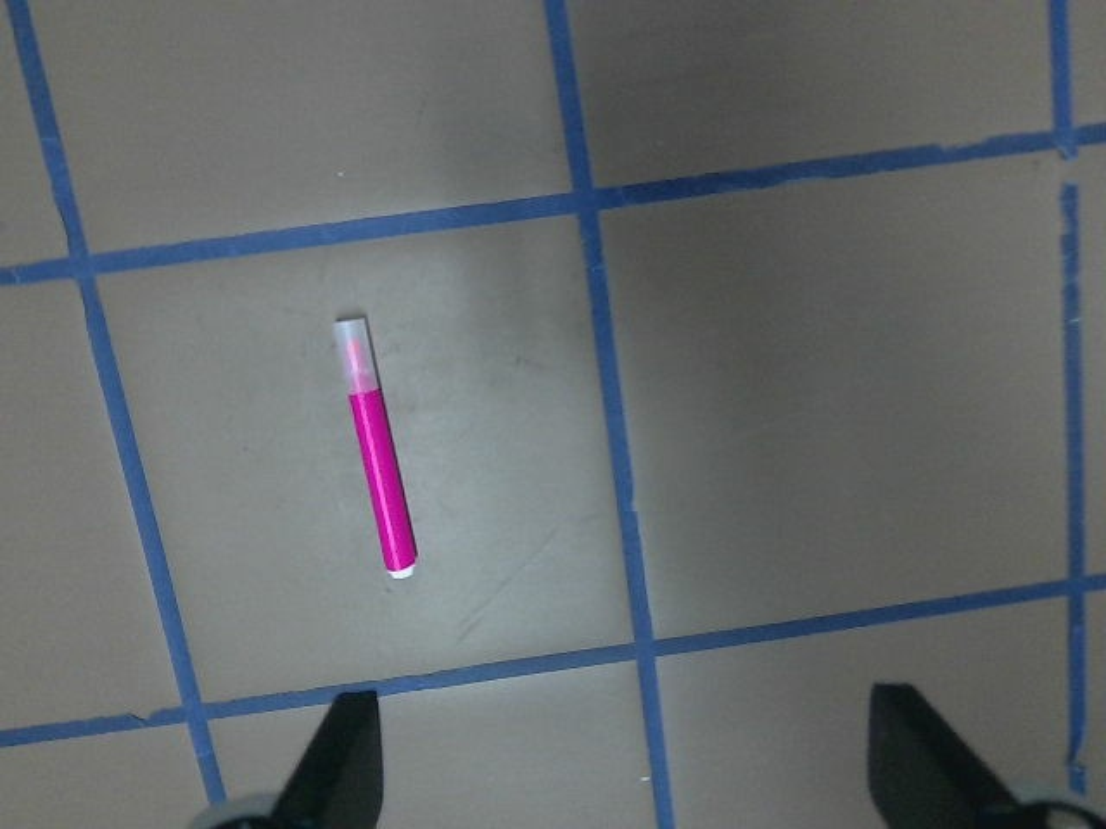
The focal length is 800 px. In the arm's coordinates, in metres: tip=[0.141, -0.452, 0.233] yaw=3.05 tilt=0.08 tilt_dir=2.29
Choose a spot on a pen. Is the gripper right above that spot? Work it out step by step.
Pen: pixel (351, 332)
Where the gripper would land: (556, 448)
Error right in the picture ≈ -0.098 m
Error up in the picture ≈ 0.062 m
Picture right, in the arm's axes = (cos(yaw), sin(yaw)) = (cos(3.05), sin(3.05)) = (-0.996, 0.091)
Picture up, in the arm's axes = (-sin(yaw), cos(yaw)) = (-0.091, -0.996)
Move = error right * picture right + error up * picture up = -0.098 * (-0.996, 0.091) + 0.062 * (-0.091, -0.996) = (0.092, -0.071) m
Target = tip + move = (0.141, -0.452) + (0.092, -0.071) = (0.233, -0.523) m
Distance to move = sqrt(0.092^2 + (-0.071)^2) = 0.116 m
Lined up (within 0.02 m)? 0.116 >= 0.02, so no
